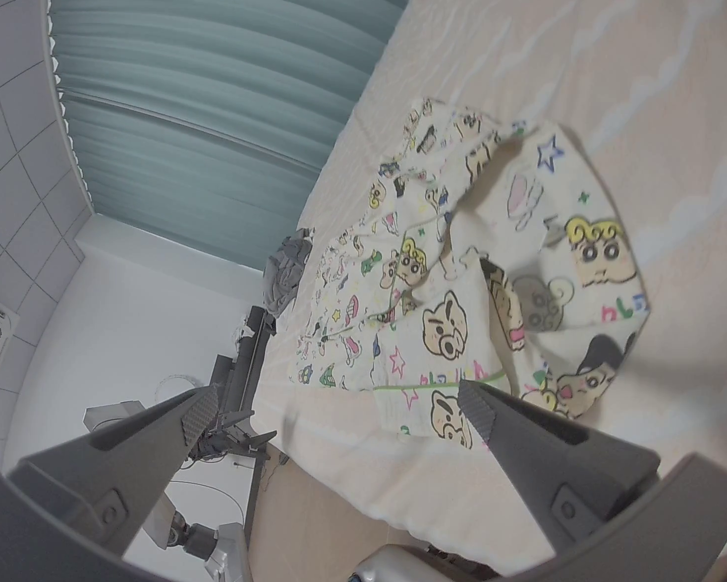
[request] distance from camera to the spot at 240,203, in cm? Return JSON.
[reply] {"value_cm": 197.6}
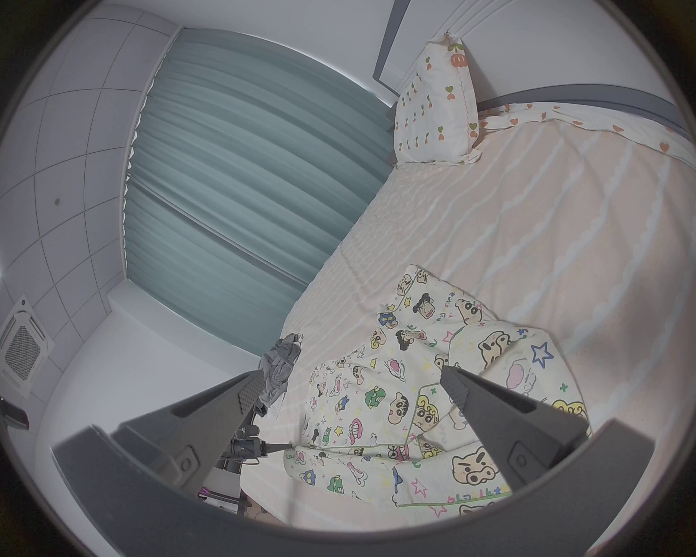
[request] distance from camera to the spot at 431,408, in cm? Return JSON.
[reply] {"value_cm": 20.4}
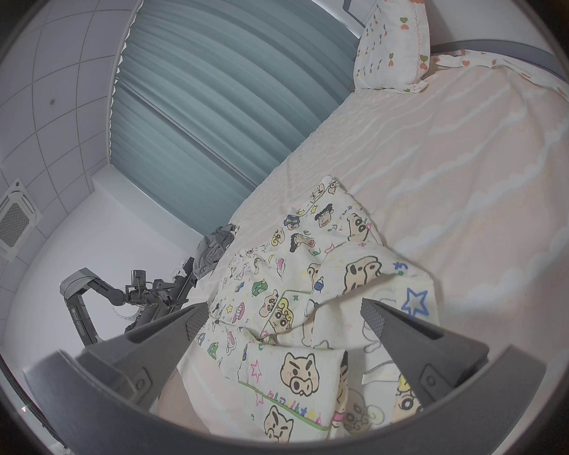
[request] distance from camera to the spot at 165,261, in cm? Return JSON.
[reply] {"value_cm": 223.7}
